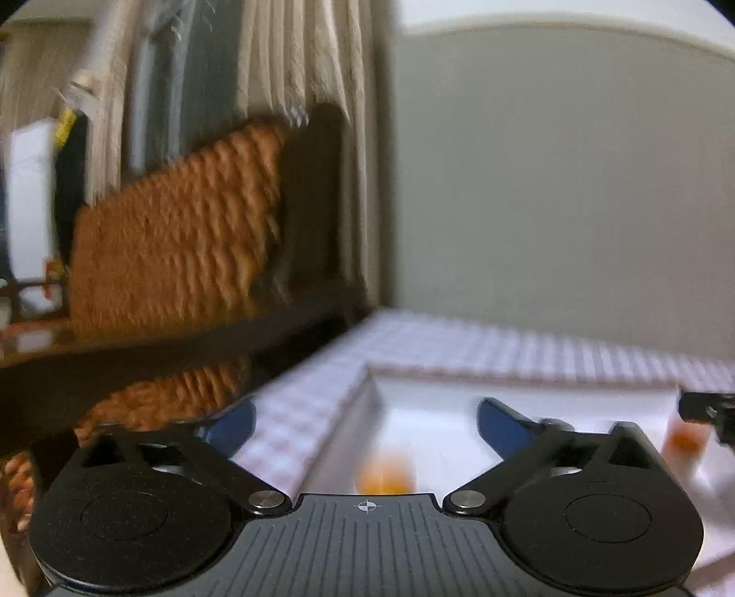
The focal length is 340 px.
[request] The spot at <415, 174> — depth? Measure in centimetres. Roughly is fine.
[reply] 58 centimetres
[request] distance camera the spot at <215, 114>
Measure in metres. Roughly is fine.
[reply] 1.04 metres
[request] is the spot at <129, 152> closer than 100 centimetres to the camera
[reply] Nope
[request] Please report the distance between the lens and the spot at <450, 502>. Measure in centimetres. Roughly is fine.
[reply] 6 centimetres
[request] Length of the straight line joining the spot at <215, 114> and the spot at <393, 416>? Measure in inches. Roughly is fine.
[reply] 50 inches
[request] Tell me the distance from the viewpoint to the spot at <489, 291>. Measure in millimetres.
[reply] 573 millimetres
